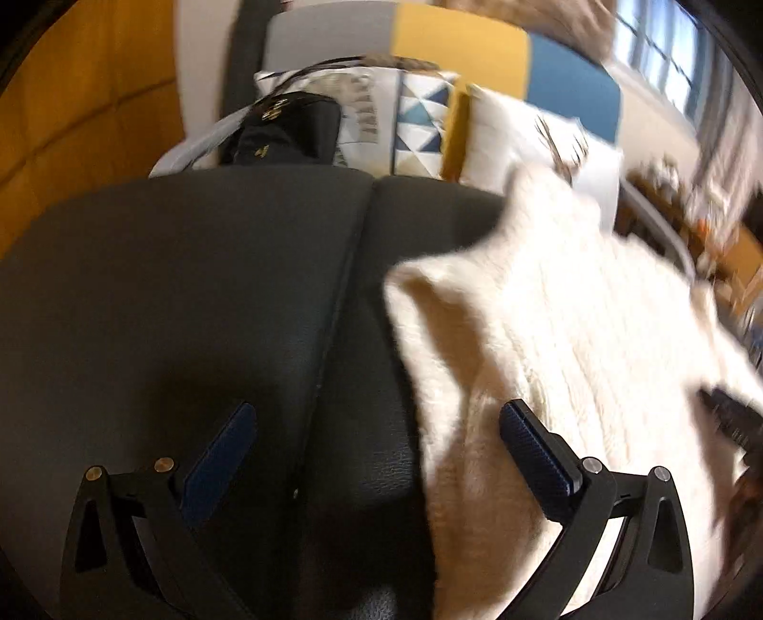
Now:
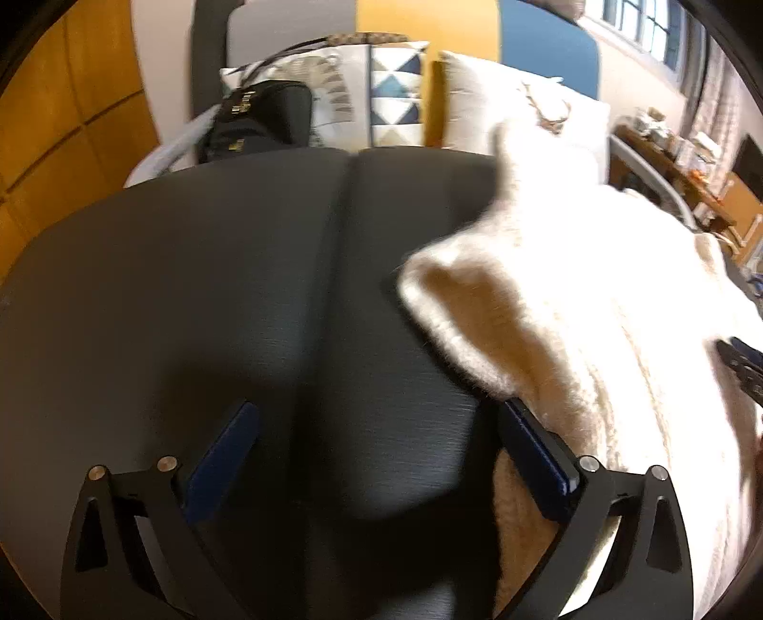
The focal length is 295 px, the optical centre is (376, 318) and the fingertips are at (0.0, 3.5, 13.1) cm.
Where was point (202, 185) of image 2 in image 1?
[223, 186]
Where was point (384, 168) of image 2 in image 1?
[401, 195]
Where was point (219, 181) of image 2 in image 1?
[239, 184]
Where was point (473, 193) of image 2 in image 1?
[476, 227]
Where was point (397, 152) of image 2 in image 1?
[417, 183]
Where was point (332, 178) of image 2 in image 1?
[350, 197]
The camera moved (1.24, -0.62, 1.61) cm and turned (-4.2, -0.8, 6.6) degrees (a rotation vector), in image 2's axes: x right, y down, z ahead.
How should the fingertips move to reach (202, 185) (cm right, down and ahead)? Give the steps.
Match in image 1: (223, 186)
Lens distortion: too large to triangulate
Depth ≈ 21.4 cm
Right of the camera ≈ -15.8 cm
Down from the camera ≈ -12.2 cm
From the fingertips = (right, down, depth) - fingertips = (-15.8, -12.2, 21.4) - (0.0, 3.5, 13.1) = (-15.8, -15.7, 8.3) cm
Between the fingers? no
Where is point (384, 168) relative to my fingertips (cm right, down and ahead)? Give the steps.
Match in image 1: (401, 195)
Lens distortion: too large to triangulate
Depth ≈ 21.1 cm
Right of the camera ≈ 0.6 cm
Down from the camera ≈ -11.9 cm
From the fingertips = (right, down, depth) - fingertips = (0.6, -11.9, 21.1) - (0.0, 3.5, 13.1) = (0.6, -15.4, 8.0) cm
Between the fingers? no
